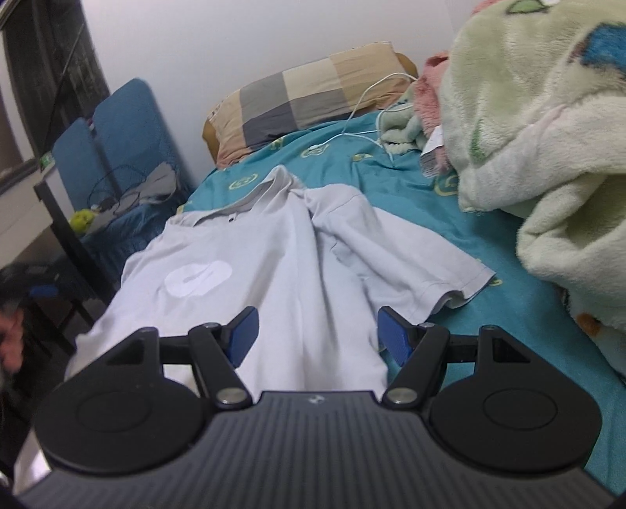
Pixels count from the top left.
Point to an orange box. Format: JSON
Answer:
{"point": null}
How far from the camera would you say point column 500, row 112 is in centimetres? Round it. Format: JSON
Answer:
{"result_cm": 18}
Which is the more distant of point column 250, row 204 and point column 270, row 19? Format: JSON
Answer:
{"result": "point column 270, row 19"}
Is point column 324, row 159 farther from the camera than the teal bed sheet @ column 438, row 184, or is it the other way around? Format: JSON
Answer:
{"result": "point column 324, row 159"}
